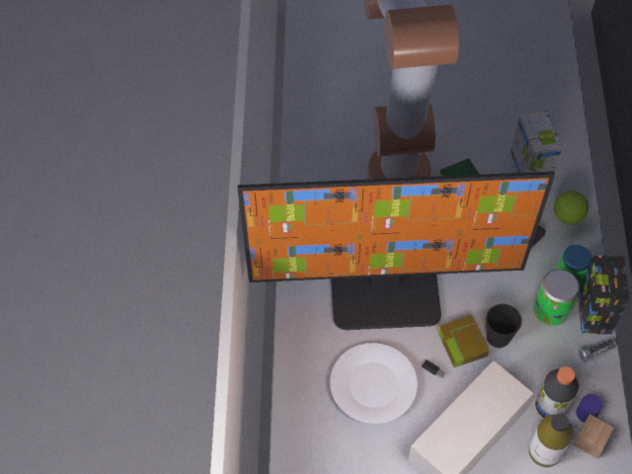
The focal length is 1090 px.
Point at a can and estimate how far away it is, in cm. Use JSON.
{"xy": [556, 297], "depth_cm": 211.3}
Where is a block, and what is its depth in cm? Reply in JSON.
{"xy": [593, 436], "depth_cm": 202.8}
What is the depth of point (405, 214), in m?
1.982
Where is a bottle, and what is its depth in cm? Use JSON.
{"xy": [550, 439], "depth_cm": 195.5}
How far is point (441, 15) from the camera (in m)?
1.879
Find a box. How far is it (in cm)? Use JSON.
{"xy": [463, 341], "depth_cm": 215.6}
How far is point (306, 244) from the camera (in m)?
2.057
